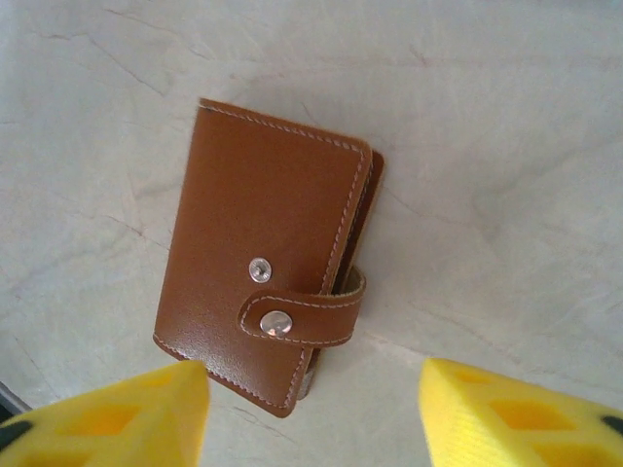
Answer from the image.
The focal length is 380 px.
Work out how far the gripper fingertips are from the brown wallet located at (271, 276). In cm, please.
approx. 4.9 cm
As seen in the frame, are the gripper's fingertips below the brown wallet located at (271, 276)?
yes
